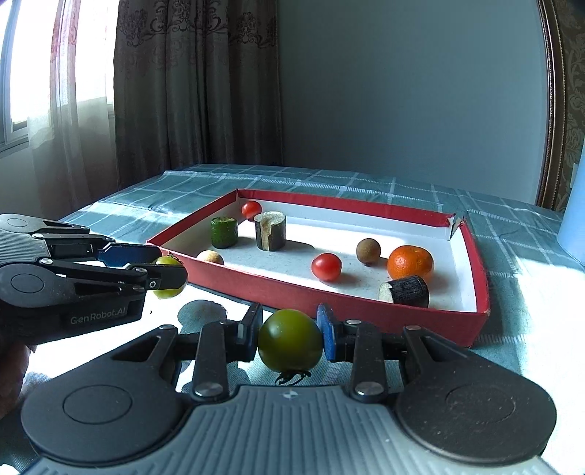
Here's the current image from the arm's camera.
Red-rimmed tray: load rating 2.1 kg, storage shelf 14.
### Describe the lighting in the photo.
Bright daylight from the left

### From the camera's point of view, which is nearer: the point near (290, 340) or point (178, 116)?
the point near (290, 340)

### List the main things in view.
Grippers, red-rimmed tray, round and cylindrical items, teal cloth, curtains, window

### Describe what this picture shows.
Black robotic grippers hold round green objects in front of a red-rimmed tray of small round and cylindrical items on a table with a teal patterned cloth.

### Camera distance of the tray near (329, 296)? No need to be exact.
approximately 19 cm

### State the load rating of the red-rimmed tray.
2.1 kg

